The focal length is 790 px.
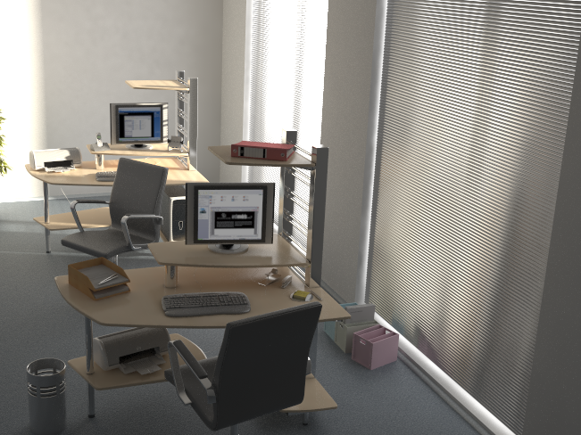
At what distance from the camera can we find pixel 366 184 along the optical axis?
580 cm

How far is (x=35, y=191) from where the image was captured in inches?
334

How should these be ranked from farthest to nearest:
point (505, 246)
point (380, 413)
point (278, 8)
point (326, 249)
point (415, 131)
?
point (278, 8), point (326, 249), point (415, 131), point (380, 413), point (505, 246)

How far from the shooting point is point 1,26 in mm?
7857

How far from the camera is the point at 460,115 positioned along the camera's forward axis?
4689 mm

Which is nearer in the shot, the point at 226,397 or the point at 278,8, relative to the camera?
the point at 226,397

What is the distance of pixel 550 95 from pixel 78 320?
11.8 feet

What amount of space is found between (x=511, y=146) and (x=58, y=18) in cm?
546

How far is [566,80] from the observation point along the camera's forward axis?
385 centimetres

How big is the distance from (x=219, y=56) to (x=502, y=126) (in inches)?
198

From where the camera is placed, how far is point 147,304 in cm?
428

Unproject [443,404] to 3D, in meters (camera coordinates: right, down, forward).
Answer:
(0.92, 1.13, 4.88)

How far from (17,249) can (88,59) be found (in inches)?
92.3

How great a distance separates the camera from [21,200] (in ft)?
27.7

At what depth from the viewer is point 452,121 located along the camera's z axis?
477cm

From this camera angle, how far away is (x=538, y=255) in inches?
163

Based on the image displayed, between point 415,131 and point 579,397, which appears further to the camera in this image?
point 415,131

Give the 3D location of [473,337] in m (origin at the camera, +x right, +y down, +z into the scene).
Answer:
(1.08, 0.71, 4.75)

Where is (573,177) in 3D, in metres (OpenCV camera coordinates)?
(1.32, -0.19, 3.76)

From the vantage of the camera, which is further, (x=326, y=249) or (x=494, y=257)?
(x=326, y=249)

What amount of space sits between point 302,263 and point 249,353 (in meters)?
1.11

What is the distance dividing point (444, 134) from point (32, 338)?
309 centimetres

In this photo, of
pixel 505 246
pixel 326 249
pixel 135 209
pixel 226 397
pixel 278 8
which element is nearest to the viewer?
pixel 226 397
